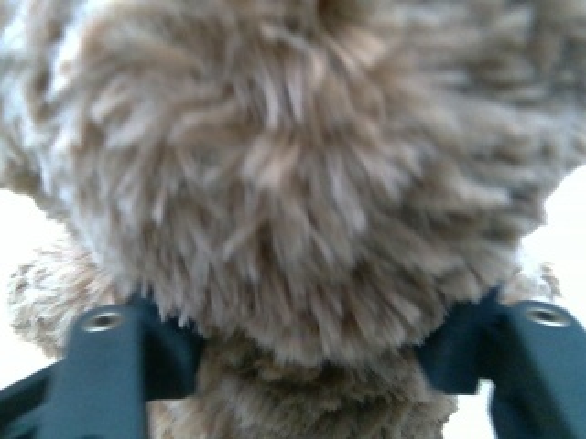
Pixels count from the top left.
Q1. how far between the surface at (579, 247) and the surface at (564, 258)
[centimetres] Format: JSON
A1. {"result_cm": 2.3}

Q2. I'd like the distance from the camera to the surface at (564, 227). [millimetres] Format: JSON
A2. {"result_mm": 345}

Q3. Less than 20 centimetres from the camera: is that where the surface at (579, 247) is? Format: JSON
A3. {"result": false}

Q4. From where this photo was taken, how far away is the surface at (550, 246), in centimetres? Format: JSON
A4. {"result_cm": 32.5}

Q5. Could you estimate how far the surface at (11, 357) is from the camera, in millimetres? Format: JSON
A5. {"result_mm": 215}

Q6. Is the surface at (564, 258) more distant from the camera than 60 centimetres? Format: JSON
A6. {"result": false}

